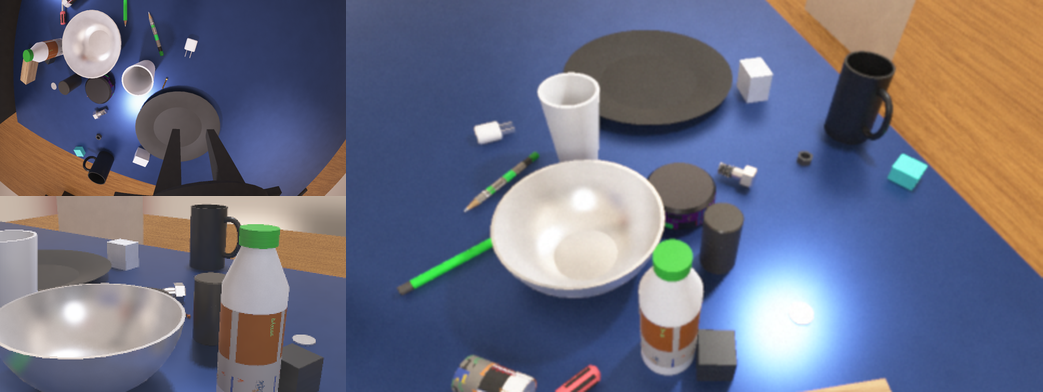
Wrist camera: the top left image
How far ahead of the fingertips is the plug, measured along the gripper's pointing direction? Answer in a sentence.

I'd say 29.9 cm.

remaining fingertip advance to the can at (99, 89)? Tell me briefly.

Still 27.6 cm.

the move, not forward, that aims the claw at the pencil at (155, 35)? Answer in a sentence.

Adjust 6.7 cm left and 5.8 cm up.

